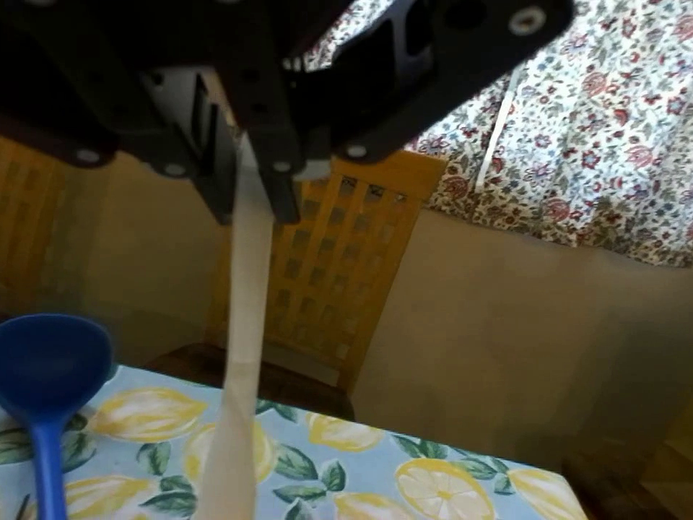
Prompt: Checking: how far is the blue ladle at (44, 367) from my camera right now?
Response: 38.3 cm.

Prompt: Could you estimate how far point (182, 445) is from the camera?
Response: 39.7 cm.

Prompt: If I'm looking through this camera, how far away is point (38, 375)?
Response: 37.9 cm.

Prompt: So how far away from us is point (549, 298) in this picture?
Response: 125.9 cm.

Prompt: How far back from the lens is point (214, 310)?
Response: 114.3 cm.

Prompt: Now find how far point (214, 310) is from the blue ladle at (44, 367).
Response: 76.3 cm.

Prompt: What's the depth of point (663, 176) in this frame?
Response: 113.6 cm.

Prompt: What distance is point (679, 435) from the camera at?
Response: 102.1 cm.

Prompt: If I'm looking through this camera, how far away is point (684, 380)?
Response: 128.4 cm.

